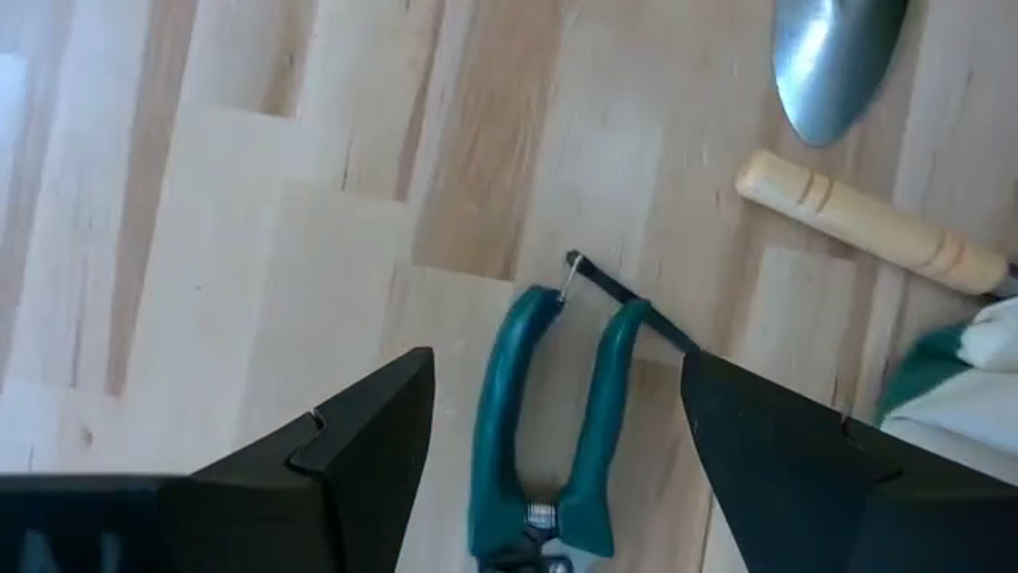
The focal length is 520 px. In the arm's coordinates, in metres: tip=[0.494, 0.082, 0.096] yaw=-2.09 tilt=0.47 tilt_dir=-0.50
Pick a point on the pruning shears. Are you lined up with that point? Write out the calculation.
Pruning shears: pixel (598, 419)
Where the gripper would land: (543, 369)
Gap right in the image ≈ 0.017 m
Gap up in the image ≈ -0.016 m
Image right, in the arm's axes = (cos(yaw), sin(yaw)) = (cos(-2.09), sin(-2.09)) = (-0.496, -0.868)
Image up, in the arm's axes = (-sin(yaw), cos(yaw)) = (0.868, -0.496)
Move = gap right × image right + gap up × image up = 0.017 × (-0.496, -0.868) + (-0.016) × (0.868, -0.496) = (-0.022, -0.007) m
New position = tip + move = (0.494, 0.082) + (-0.022, -0.007) = (0.472, 0.075) m
Distance to move = √((-0.022)² + (-0.007)²) = 0.023 m
Lined up (within 0.02 m)? 0.023 ≥ 0.02, so no
